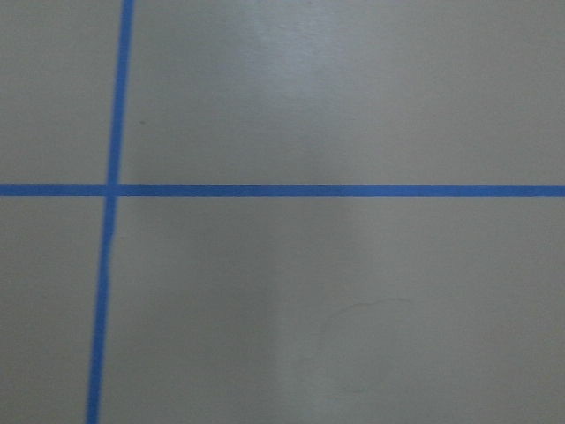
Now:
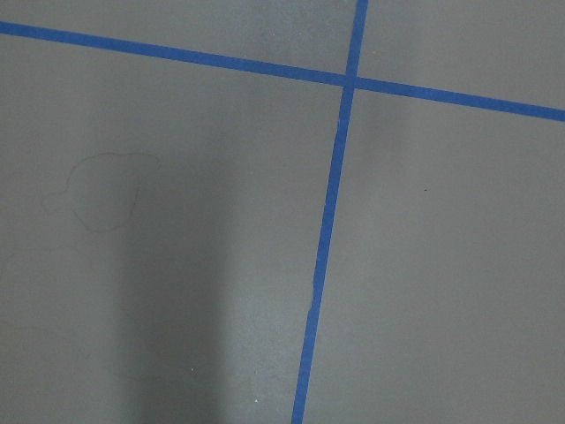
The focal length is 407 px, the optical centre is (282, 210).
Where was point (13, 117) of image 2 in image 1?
[255, 282]
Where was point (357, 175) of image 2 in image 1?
out of view
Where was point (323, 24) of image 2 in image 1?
[548, 137]
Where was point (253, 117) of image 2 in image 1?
[500, 242]
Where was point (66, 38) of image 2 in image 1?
[299, 191]
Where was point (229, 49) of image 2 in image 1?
[462, 176]
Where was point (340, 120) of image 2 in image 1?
out of view
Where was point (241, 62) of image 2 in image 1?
[477, 187]
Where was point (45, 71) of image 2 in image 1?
[282, 229]
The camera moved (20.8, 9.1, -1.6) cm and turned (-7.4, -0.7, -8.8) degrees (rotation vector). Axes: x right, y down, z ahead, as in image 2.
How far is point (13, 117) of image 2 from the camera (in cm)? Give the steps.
Match in image 1: (255, 282)
Lens distortion: small
Corrected for the turn = (255, 282) rotated by (7.4, 0.7, 8.8) degrees = (254, 224)
Disparity in x = 254 - 13 = 241 px
Pixels from centre = 254 - 282 = -28 px
Depth = (focal length * move right - pixels from centre * move ahead) / disparity = (407 * 20.8 - (-28) * (-1.6)) / 241 = (8465.6 - 44.8) / 241 = 8420.8 / 241 = 34.9 cm
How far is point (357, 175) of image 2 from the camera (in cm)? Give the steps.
Match in image 1: out of view, so can't triangulate
Estimated depth ~ 36.0 cm
